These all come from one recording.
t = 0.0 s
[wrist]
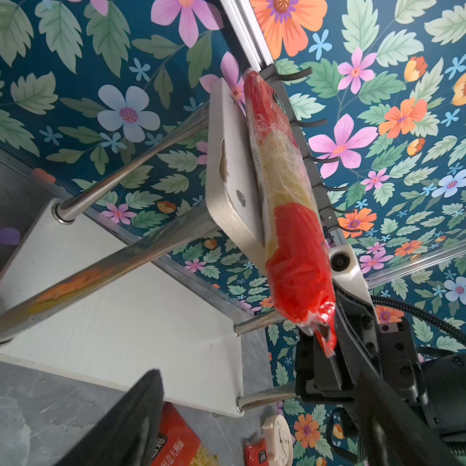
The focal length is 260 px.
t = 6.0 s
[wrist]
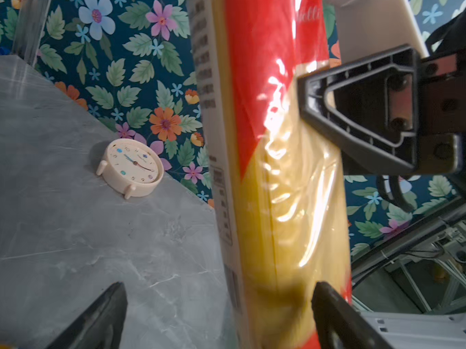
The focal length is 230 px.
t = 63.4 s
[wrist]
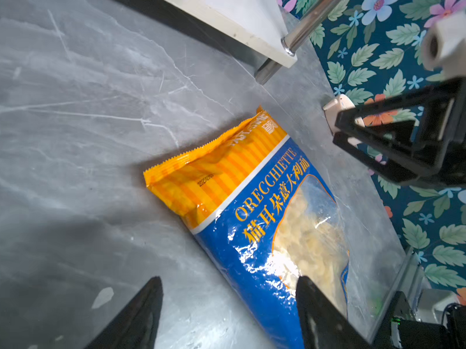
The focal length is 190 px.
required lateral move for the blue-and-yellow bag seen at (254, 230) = right
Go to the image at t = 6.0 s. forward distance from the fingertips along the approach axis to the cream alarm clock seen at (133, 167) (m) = 0.35
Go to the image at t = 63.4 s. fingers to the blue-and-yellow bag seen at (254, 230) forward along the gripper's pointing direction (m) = 0.07
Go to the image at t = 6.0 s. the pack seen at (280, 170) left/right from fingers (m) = right 0.02
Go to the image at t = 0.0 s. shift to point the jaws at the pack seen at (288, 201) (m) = right 0.02, up 0.03
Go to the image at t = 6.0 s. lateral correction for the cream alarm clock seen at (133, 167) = left
